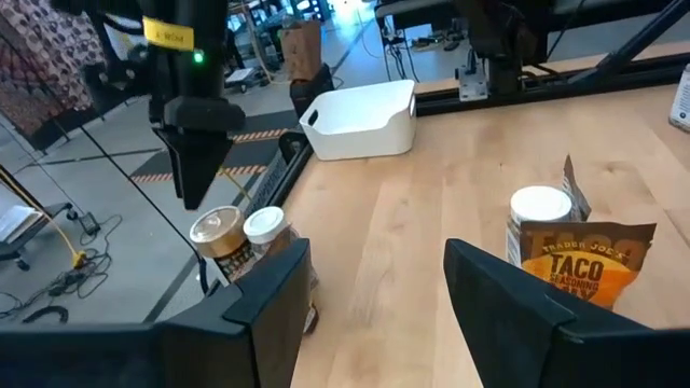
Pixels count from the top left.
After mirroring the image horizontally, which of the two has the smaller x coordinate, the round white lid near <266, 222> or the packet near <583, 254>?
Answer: the packet
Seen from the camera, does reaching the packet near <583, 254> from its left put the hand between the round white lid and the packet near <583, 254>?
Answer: yes
